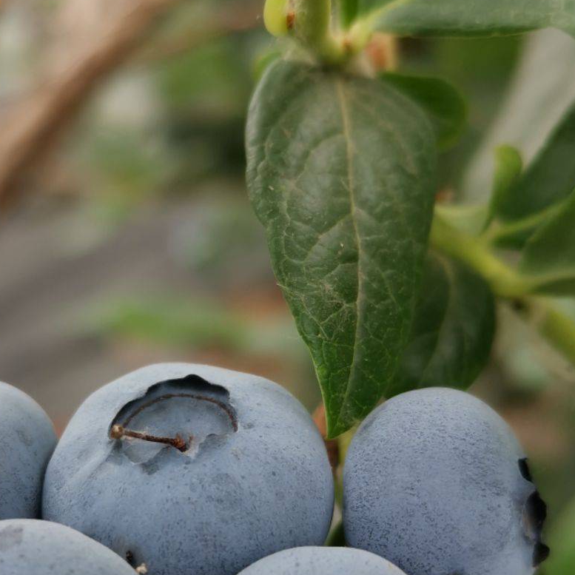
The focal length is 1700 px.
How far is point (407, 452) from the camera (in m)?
0.104
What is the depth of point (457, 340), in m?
0.124
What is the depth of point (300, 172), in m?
0.110
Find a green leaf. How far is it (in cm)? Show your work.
Location: (342, 221)
Opposite edges: (324, 72), (365, 412)
Size in pixels = sqrt((365 - 324)**2 + (412 - 72)**2) = 342 px
True size ~ 2.2 cm
Depth = focal length * true size / size in pixels = 1700 * 2.2 / 342 = 10.9 cm
